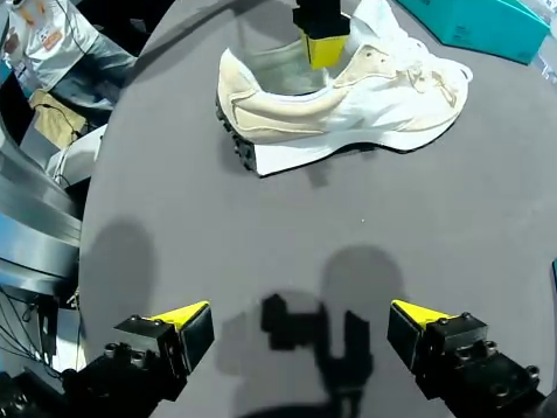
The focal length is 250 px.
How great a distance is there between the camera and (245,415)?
16.8cm

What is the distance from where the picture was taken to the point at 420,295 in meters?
0.185

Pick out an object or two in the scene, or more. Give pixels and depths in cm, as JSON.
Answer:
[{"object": "sneaker", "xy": [343, 108], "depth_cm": 18.4}]

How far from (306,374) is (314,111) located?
21.9 centimetres

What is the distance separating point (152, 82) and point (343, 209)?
0.396 meters

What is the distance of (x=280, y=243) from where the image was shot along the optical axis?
225 millimetres

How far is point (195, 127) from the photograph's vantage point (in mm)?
296

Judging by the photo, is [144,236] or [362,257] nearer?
[362,257]

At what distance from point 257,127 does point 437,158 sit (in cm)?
19.6

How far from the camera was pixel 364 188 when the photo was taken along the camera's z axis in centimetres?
23.1

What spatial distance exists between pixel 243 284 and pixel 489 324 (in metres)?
0.251

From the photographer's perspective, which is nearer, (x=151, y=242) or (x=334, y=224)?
(x=334, y=224)

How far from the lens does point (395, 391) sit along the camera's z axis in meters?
0.156

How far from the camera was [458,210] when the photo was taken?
0.206 meters

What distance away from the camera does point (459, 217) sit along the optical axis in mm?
203

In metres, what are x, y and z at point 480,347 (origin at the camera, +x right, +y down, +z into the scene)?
(0.063, 0.044, 0.049)

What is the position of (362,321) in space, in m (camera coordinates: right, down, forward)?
(0.071, 0.097, 0.188)
